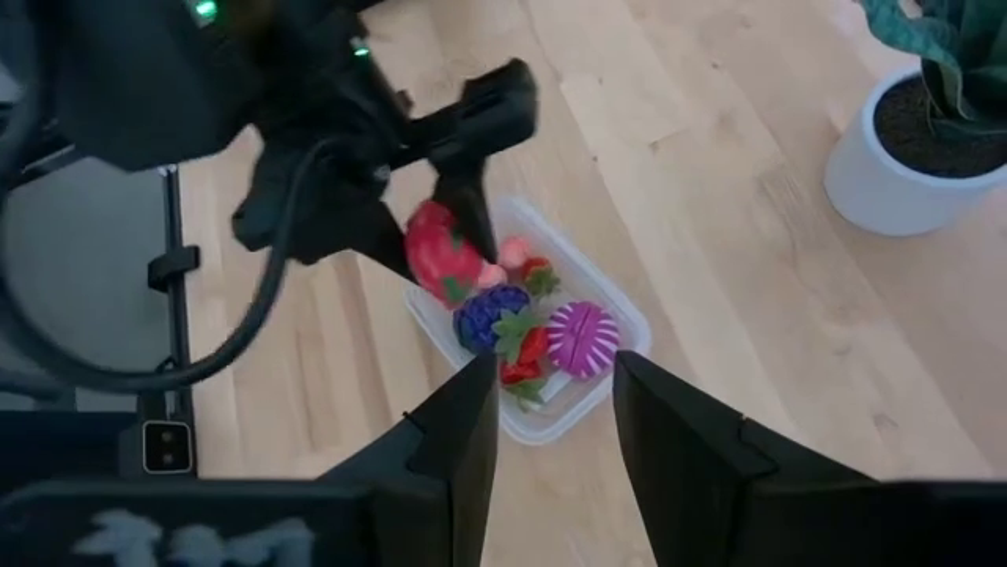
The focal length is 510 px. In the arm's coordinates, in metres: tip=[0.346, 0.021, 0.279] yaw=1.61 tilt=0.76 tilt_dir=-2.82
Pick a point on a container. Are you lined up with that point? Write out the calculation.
Container: pixel (537, 426)
Going straight down, the gripper lands at: (623, 449)
Gap right in the picture ≈ -0.055 m
Gap up in the picture ≈ 0.013 m
Picture right, in the arm's axes = (cos(yaw), sin(yaw)) = (cos(1.61), sin(1.61)) = (-0.039, 0.999)
Picture up, in the arm's axes = (-sin(yaw), cos(yaw)) = (-0.999, -0.039)
Move = gap right × picture right + gap up × picture up = -0.055 × (-0.039, 0.999) + 0.013 × (-0.999, -0.039) = (-0.011, -0.055) m
Goal = tip + move = (0.346, 0.021) + (-0.011, -0.055) = (0.335, -0.034) m
Distance to move = √((-0.011)² + (-0.055)²) = 0.056 m
Lined up (within 0.02 m)? 0.056 ≥ 0.02, so no
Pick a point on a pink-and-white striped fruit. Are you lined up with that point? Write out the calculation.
Pink-and-white striped fruit: pixel (582, 331)
Going straight down, the gripper lands at: (623, 449)
Gap right in the picture ≈ -0.020 m
Gap up in the picture ≈ 0.077 m
Picture right, in the arm's axes = (cos(yaw), sin(yaw)) = (cos(1.61), sin(1.61)) = (-0.039, 0.999)
Picture up, in the arm's axes = (-sin(yaw), cos(yaw)) = (-0.999, -0.039)
Move = gap right × picture right + gap up × picture up = -0.020 × (-0.039, 0.999) + 0.077 × (-0.999, -0.039) = (-0.076, -0.023) m
Goal = tip + move = (0.346, 0.021) + (-0.076, -0.023) = (0.270, -0.002) m
Distance to move = √((-0.076)² + (-0.023)²) = 0.079 m
Lined up (within 0.02 m)? 0.079 ≥ 0.02, so no
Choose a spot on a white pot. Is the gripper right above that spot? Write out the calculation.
White pot: pixel (900, 202)
Going straight down, the gripper lands at: (623, 449)
Gap right in the picture ≈ 0.195 m
Gap up in the picture ≈ 0.151 m
Picture right, in the arm's axes = (cos(yaw), sin(yaw)) = (cos(1.61), sin(1.61)) = (-0.039, 0.999)
Picture up, in the arm's axes = (-sin(yaw), cos(yaw)) = (-0.999, -0.039)
Move = gap right × picture right + gap up × picture up = 0.195 × (-0.039, 0.999) + 0.151 × (-0.999, -0.039) = (-0.158, 0.189) m
Goal = tip + move = (0.346, 0.021) + (-0.158, 0.189) = (0.188, 0.210) m
Distance to move = √((-0.158)² + 0.189²) = 0.246 m
Lined up (within 0.02 m)? 0.246 ≥ 0.02, so no
